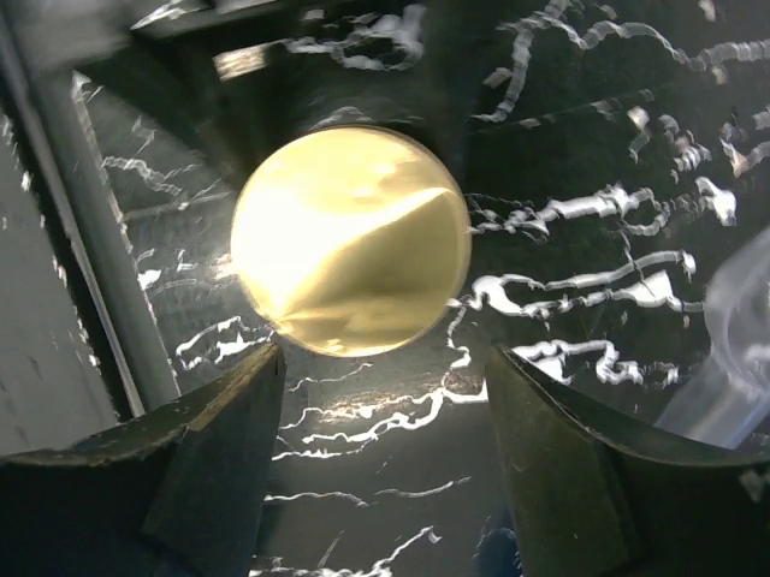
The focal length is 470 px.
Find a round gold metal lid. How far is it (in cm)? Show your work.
Location: (351, 239)
Opposite edges: (248, 292), (457, 188)
Size in pixels = √((457 - 248)² + (292 - 188)²) = 233 px
Physical size ≈ 8.1 cm
Distance = focal length · physical size / size in pixels = 470 · 8.1 / 233 = 16.3 cm
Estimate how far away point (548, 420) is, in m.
0.088
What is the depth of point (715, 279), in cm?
21.9
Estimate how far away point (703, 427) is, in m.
0.207
